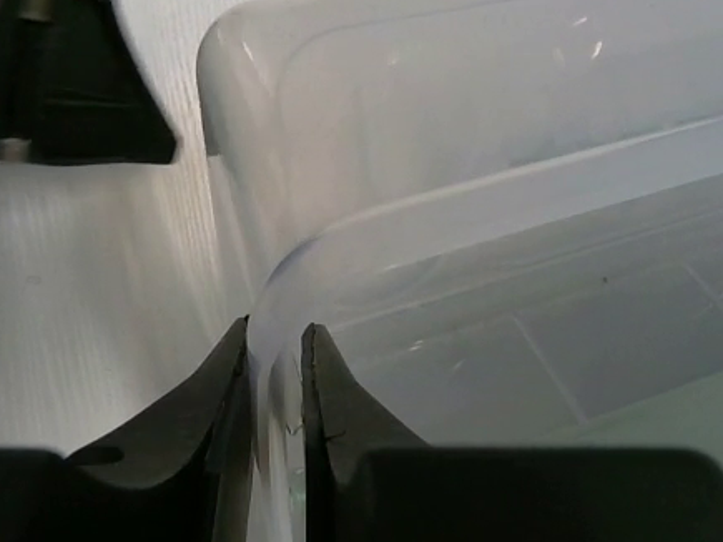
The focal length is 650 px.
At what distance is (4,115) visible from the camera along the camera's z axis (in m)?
0.20

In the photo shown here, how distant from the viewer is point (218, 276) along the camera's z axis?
1.100 ft

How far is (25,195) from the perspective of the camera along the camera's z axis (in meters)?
0.30

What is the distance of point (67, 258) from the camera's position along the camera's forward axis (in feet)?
1.01

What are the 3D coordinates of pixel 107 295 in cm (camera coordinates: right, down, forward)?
(-12.7, 1.2, 31.7)

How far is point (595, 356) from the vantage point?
0.45m

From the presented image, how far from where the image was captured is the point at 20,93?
19.9 centimetres

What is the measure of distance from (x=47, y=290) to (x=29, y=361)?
0.119ft

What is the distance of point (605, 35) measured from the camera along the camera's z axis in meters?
0.42

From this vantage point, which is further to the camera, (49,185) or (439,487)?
(49,185)

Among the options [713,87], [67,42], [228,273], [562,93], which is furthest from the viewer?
[713,87]

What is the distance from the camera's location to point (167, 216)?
0.32m

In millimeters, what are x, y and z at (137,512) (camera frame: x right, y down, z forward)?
(-16, 17, 45)

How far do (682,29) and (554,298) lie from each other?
0.644 feet

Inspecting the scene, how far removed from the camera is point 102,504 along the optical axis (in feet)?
0.13

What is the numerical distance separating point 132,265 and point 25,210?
56 millimetres

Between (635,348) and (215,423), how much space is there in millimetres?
424

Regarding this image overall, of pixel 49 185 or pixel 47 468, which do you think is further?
pixel 49 185

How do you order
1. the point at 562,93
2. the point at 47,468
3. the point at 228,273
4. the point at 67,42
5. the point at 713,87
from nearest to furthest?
the point at 47,468, the point at 67,42, the point at 228,273, the point at 562,93, the point at 713,87

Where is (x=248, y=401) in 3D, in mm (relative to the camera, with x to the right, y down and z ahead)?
(-17, 20, 98)

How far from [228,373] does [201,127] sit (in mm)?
241

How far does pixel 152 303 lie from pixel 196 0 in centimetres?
15.5

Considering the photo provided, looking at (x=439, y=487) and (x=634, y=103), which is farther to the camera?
(x=634, y=103)
